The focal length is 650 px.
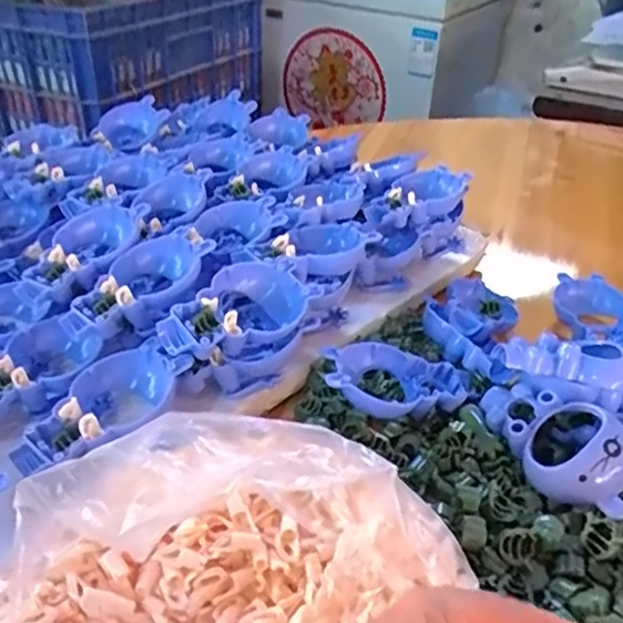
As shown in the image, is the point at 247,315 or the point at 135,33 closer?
the point at 247,315

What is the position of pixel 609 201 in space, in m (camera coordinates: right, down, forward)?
(0.352, -0.131, 0.772)

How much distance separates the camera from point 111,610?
286 mm

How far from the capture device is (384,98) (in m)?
1.722

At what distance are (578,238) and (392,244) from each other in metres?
0.270

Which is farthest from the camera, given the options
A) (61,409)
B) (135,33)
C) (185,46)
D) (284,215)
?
(185,46)

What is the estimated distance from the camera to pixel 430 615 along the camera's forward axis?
0.676 feet

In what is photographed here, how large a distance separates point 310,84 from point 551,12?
0.826 meters

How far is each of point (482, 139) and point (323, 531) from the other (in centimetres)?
75.7

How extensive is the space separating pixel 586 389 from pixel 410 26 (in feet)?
4.541

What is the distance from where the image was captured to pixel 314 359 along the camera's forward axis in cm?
45.7

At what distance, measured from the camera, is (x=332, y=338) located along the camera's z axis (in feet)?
1.552

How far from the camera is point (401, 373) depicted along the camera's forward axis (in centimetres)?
44.3

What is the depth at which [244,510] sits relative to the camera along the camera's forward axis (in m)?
0.320

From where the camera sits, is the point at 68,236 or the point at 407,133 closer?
the point at 68,236

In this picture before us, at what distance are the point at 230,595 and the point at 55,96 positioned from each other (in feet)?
3.816

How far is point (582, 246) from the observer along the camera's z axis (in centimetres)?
69.0

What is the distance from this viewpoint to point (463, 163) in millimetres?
841

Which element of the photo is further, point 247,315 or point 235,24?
point 235,24

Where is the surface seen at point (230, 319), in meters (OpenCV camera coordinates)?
(-0.048, 0.005, 0.388)

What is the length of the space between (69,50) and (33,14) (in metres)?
0.104

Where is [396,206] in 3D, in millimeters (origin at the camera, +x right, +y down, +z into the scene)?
(71, -87, 542)

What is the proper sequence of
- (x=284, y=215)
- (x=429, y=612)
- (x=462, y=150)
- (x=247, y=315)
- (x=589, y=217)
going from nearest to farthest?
(x=429, y=612) → (x=247, y=315) → (x=284, y=215) → (x=589, y=217) → (x=462, y=150)
